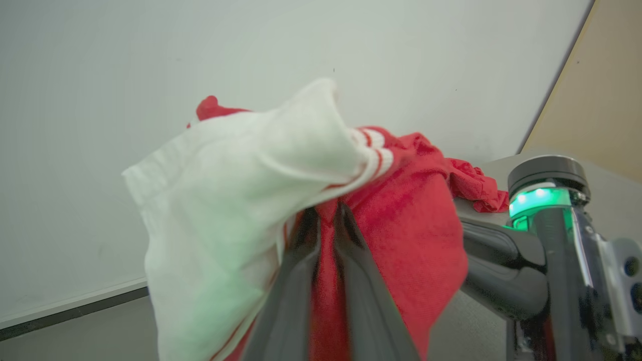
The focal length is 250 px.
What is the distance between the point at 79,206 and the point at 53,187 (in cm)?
5.9

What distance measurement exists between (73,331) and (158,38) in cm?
75.7

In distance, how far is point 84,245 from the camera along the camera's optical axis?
54.0cm

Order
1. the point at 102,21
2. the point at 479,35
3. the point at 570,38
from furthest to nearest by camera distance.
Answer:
the point at 570,38, the point at 479,35, the point at 102,21

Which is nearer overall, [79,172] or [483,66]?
[79,172]

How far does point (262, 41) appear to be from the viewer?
529 millimetres

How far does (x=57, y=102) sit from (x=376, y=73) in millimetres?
727

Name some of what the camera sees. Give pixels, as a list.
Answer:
- red garment [411, 235]

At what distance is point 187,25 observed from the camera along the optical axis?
0.454 metres

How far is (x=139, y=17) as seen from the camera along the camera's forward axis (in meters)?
0.415

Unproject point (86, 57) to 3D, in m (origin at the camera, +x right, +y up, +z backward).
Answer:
(-0.412, 0.235, -0.403)

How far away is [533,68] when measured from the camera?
1.083m

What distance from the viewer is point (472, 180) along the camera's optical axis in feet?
1.772

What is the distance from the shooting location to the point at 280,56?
22.18 inches

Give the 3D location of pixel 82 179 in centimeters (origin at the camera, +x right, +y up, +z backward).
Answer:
(-49.2, 2.5, -48.2)

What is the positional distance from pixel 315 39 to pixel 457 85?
62.5cm

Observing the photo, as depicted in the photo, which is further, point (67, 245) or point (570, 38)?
point (570, 38)

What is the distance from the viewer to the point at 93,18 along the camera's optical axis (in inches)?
15.14
